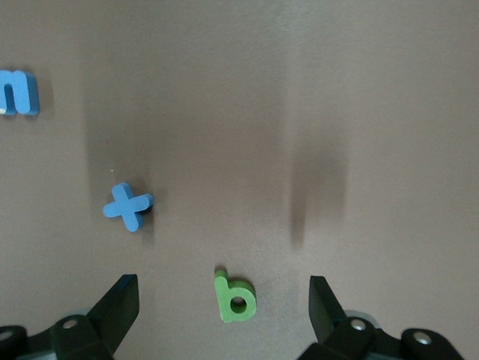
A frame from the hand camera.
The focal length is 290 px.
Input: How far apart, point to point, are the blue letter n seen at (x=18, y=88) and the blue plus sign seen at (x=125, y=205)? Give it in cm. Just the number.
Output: 9.0
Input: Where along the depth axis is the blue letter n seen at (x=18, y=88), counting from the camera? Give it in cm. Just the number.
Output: 16.6
